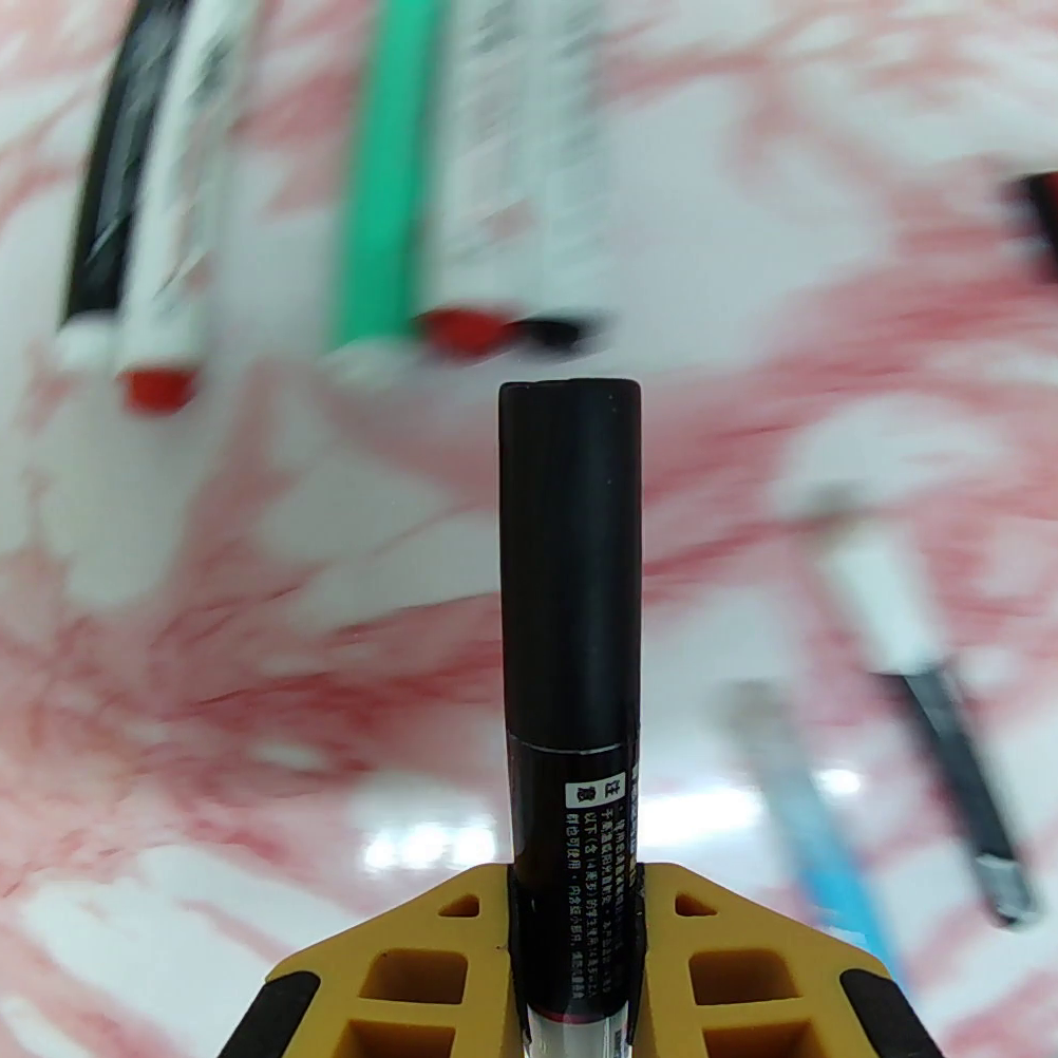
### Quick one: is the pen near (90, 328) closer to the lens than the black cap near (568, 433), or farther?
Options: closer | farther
farther

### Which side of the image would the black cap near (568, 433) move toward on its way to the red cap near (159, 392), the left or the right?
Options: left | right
left

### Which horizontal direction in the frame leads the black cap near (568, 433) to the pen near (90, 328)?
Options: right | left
left

